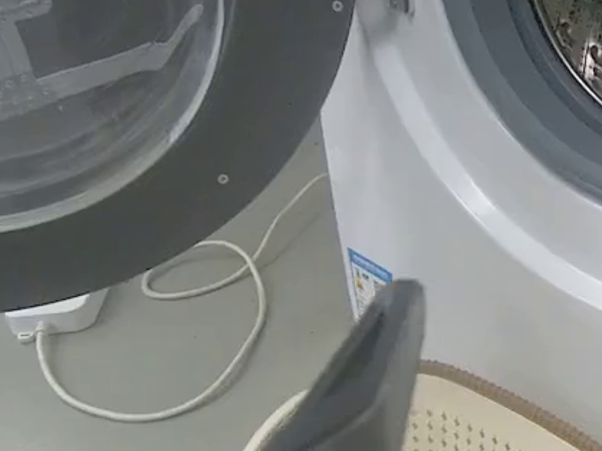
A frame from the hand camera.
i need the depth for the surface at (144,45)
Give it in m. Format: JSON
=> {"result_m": 0.439}
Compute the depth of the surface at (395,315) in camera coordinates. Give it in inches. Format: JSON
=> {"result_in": 3.9}
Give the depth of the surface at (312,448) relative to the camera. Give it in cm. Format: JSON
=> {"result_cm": 8.2}
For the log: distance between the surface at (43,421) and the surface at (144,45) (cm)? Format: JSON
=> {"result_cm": 53.2}
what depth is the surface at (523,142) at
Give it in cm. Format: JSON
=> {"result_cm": 50.6}
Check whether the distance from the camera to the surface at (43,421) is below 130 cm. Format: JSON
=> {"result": true}
